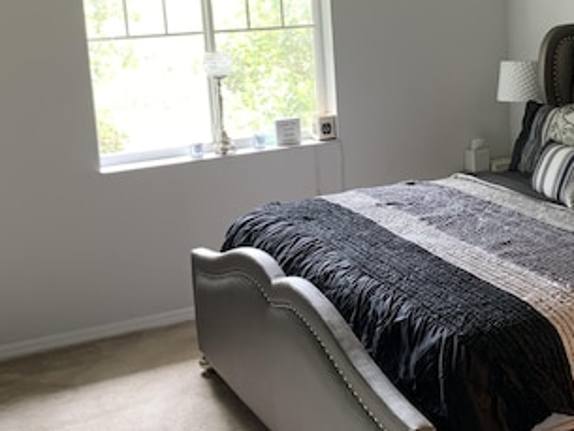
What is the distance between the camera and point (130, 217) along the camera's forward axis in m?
4.27

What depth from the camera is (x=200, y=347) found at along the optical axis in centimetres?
379

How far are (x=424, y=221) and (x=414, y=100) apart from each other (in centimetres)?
159

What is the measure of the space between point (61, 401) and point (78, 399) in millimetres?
65

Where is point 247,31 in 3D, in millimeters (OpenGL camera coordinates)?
(-198, 932, -4412)

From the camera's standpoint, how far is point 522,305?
7.96 feet

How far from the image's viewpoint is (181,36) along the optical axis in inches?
171

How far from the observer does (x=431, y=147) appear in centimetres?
482

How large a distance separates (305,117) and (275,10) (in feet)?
1.92

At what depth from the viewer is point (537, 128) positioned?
3.89 m

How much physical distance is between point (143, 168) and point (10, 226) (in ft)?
2.08

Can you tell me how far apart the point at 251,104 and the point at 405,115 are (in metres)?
0.85

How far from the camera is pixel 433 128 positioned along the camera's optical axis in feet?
15.7

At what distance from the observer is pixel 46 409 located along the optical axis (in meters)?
3.65

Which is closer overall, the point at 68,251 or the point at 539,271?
the point at 539,271

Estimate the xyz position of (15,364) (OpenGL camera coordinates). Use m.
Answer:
(-1.18, -0.65, -4.10)

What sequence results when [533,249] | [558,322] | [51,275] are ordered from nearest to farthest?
[558,322], [533,249], [51,275]

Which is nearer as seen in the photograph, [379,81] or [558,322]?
[558,322]

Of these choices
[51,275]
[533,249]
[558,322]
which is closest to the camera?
[558,322]

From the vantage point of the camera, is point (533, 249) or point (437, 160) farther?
point (437, 160)

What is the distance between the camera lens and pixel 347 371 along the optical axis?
8.13ft

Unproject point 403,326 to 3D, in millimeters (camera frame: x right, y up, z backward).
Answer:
(329, -310, -2472)

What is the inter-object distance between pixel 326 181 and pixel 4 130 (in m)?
1.58
